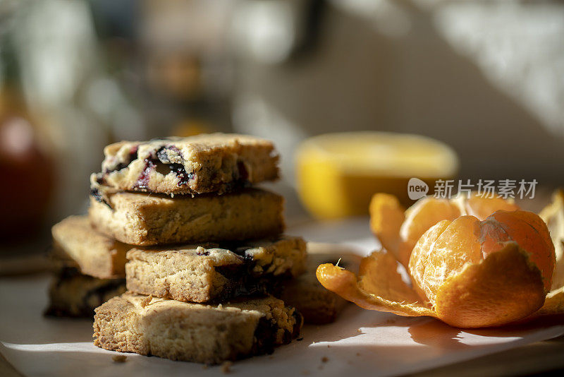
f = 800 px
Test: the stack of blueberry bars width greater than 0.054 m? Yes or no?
Yes.

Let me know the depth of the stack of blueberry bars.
0.281 m.

